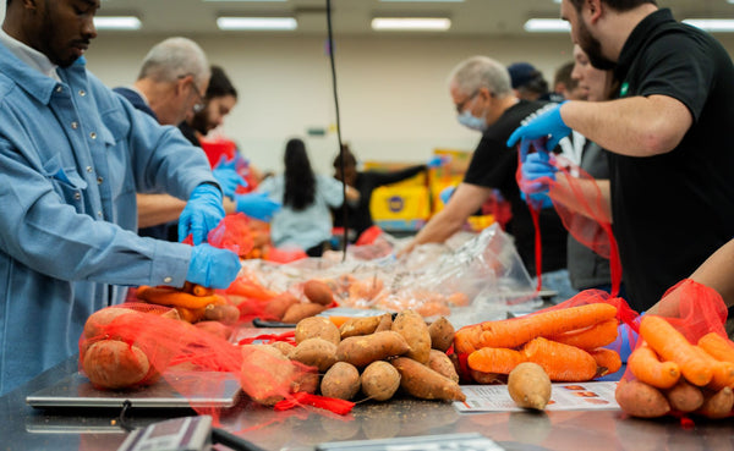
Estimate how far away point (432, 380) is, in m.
1.000
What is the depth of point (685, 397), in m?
0.882
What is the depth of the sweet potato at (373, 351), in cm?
101.2
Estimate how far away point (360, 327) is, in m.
1.130
